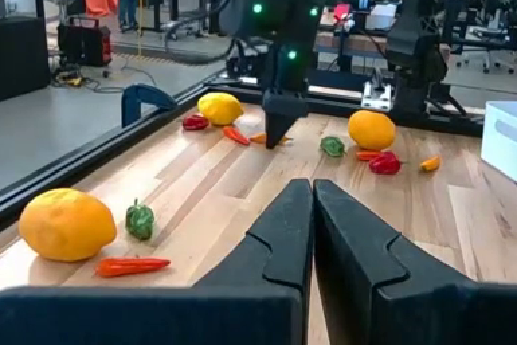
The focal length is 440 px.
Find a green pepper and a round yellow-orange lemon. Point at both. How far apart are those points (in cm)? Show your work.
Green pepper: pixel (140, 214), depth ≈ 39.7 cm
Round yellow-orange lemon: pixel (67, 227), depth ≈ 33.9 cm
Difference in the image plane ≈ 3.9 cm
Depth difference = 39.7 - 33.9 = 5.8 cm
Straight-line distance = √(difference in the image plane² + depth difference²) = √(3.9² + 5.8²) = 7.0 cm
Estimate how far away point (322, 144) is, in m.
0.611
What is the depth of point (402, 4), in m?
0.705
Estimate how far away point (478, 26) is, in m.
2.236
